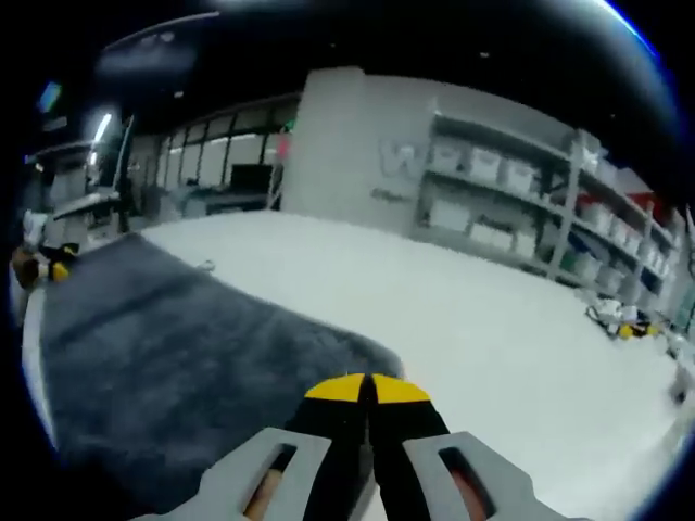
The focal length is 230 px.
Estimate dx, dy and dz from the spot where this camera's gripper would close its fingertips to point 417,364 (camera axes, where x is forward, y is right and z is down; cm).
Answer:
(9.8, 4.7, 4.5)

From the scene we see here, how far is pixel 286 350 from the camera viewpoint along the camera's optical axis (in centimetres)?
20.7

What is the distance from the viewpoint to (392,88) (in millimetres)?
2192

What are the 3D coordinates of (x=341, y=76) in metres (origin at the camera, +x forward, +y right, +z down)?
(2.250, -0.282, -2.573)

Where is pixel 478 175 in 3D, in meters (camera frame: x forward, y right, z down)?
(1.711, 1.010, -0.827)

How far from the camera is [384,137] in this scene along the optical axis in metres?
2.420

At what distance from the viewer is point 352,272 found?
0.453 m

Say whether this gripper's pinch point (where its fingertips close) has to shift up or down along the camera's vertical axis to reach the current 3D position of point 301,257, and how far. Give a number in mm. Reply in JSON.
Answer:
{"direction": "up", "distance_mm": 82}

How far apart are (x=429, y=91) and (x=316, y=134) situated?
5.061 ft

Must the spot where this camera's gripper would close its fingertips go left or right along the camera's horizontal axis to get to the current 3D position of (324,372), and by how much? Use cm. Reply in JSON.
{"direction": "left", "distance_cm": 4.6}

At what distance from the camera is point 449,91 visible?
2.022 meters

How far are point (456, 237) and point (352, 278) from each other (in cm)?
193.9

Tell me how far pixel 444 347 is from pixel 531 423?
0.483 ft

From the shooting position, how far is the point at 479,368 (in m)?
0.226

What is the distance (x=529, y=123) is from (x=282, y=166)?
3116 mm

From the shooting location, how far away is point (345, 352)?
0.224 metres

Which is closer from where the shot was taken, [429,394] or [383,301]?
[429,394]

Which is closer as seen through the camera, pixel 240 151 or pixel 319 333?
pixel 319 333

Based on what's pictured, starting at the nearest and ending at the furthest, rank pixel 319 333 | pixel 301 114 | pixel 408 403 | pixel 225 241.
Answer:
1. pixel 408 403
2. pixel 319 333
3. pixel 225 241
4. pixel 301 114

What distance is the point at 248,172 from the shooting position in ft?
9.527

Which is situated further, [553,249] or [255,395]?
[553,249]

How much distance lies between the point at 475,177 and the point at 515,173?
1.333 ft

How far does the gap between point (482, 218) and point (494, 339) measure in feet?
8.155

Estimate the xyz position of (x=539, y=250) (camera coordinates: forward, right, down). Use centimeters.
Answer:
(214.7, 209.6, -23.4)

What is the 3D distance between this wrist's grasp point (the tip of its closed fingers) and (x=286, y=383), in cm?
9.4

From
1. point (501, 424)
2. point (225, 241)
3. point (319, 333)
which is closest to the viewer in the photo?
point (501, 424)

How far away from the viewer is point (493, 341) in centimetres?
28.6
